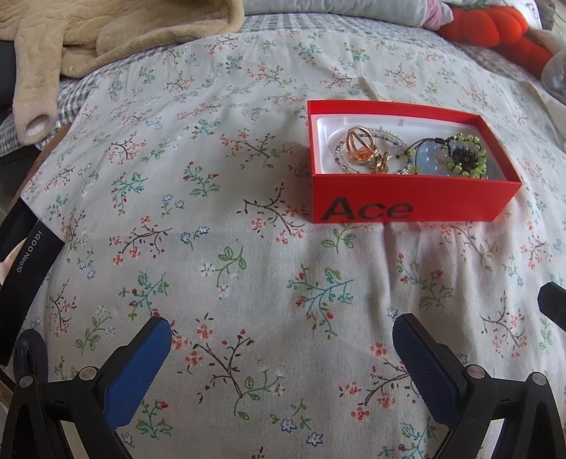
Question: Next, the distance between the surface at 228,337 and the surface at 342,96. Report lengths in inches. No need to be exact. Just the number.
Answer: 12

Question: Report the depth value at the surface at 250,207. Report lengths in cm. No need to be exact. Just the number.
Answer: 21

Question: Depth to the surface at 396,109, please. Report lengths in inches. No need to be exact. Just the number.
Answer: 8

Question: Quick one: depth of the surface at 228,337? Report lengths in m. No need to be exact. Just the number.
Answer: 0.16

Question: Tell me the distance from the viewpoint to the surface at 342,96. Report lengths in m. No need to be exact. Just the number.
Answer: 0.31

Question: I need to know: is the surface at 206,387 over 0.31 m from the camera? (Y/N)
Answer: N

